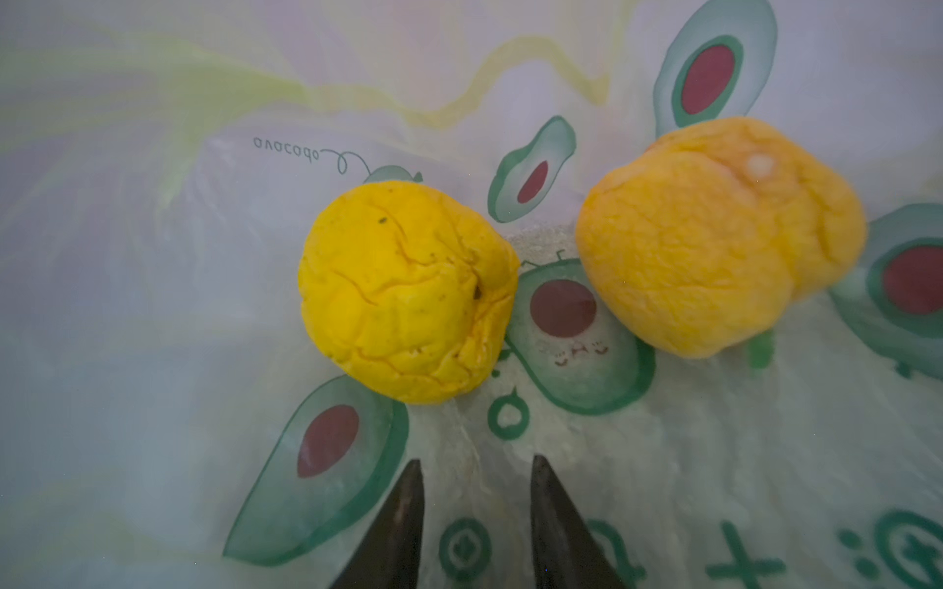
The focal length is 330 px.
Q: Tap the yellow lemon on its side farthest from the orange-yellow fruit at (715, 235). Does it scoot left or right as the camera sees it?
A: Right.
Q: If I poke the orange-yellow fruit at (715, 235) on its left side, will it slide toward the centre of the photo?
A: No.
